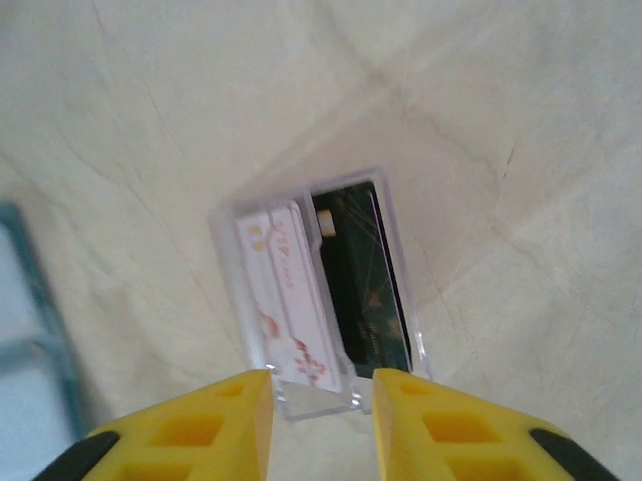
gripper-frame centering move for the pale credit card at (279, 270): left by 1.9 cm, then down by 2.2 cm
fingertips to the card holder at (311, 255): 8.6 cm
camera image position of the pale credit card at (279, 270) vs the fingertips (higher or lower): higher
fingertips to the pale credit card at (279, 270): 9.9 cm
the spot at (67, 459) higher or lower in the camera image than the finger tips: lower
